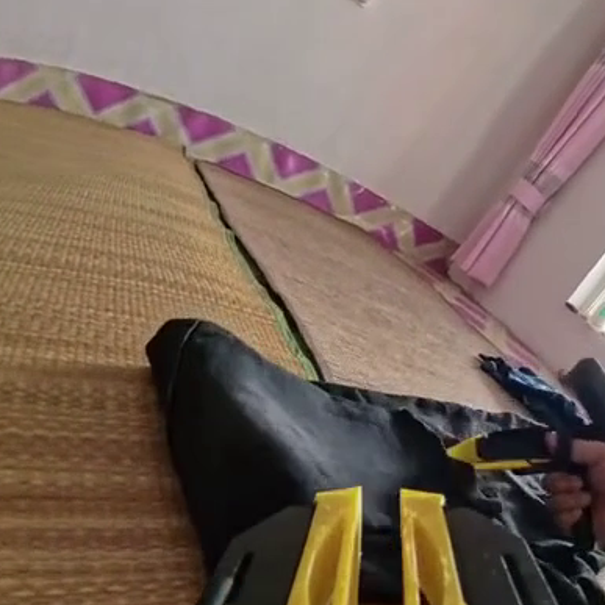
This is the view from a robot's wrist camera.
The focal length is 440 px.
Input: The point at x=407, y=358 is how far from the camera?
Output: approx. 764 millimetres
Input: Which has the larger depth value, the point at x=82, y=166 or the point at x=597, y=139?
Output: the point at x=597, y=139
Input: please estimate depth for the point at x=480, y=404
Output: approx. 744 millimetres
